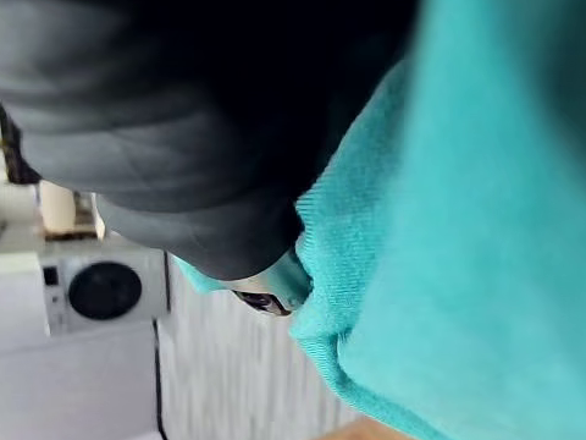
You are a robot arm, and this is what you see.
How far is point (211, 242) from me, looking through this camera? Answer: Roughly 7.3 cm from the viewpoint.
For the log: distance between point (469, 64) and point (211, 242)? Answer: I get 5.7 cm.
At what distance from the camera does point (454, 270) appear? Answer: I'd estimate 7.3 cm.
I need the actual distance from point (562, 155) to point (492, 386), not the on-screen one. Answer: It comes to 5.2 cm.
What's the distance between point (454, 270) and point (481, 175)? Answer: They're about 2.0 cm apart.
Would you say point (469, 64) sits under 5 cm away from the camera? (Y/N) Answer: N.
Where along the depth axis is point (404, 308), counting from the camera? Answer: Depth: 8.0 cm.
